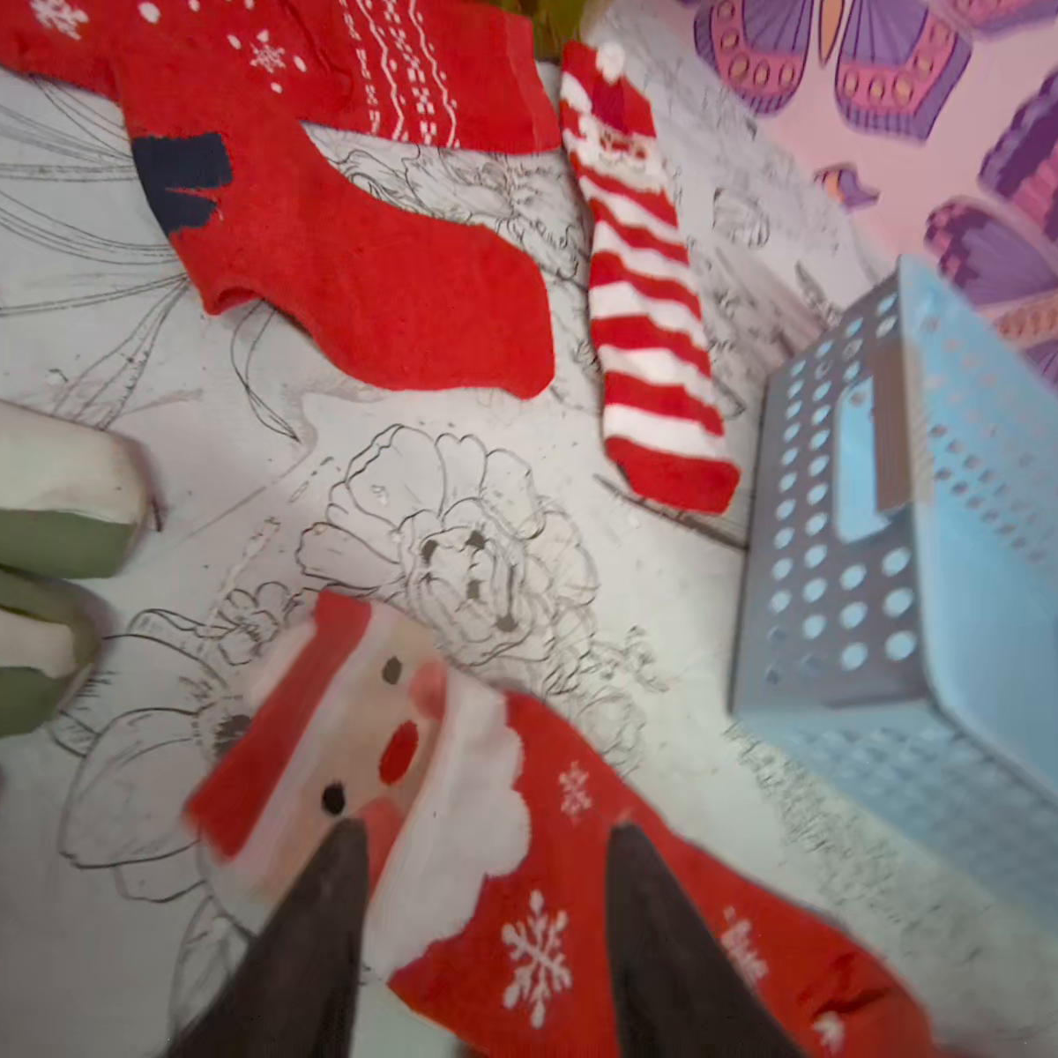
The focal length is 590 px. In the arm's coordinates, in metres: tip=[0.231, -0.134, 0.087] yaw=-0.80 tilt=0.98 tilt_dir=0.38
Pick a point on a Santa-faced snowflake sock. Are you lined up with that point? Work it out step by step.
Santa-faced snowflake sock: pixel (491, 802)
Going straight down, the gripper lands at: (341, 831)
Offset right in the picture ~ 0.035 m
Offset up in the picture ~ 0.006 m
Picture right, in the arm's axes = (cos(yaw), sin(yaw)) = (cos(-0.80), sin(-0.80)) = (0.697, -0.717)
Picture up, in the arm's axes = (-sin(yaw), cos(yaw)) = (0.717, 0.697)
Move = offset right * picture right + offset up * picture up = 0.035 * (0.697, -0.717) + 0.006 * (0.717, 0.697) = (0.029, -0.021) m
Target = tip + move = (0.231, -0.134) + (0.029, -0.021) = (0.260, -0.155) m
Distance to move = sqrt(0.029**2 + (-0.021)**2) = 0.036 m
Lined up (within 0.02 m)? 0.036 >= 0.02, so no
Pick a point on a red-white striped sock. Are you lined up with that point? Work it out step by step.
Red-white striped sock: pixel (661, 424)
Going straight down, the gripper lands at: (341, 831)
Offset right in the picture ~ 0.122 m
Offset up in the picture ~ 0.147 m
Picture right, in the arm's axes = (cos(yaw), sin(yaw)) = (cos(-0.80), sin(-0.80)) = (0.697, -0.717)
Picture up, in the arm's axes = (-sin(yaw), cos(yaw)) = (0.717, 0.697)
Move = offset right * picture right + offset up * picture up = 0.122 * (0.697, -0.717) + 0.147 * (0.717, 0.697) = (0.190, 0.015) m
Target = tip + move = (0.231, -0.134) + (0.190, 0.015) = (0.421, -0.119) m
Distance to move = sqrt(0.190**2 + 0.015**2) = 0.191 m
Lined up (within 0.02 m)? 0.191 >= 0.02, so no
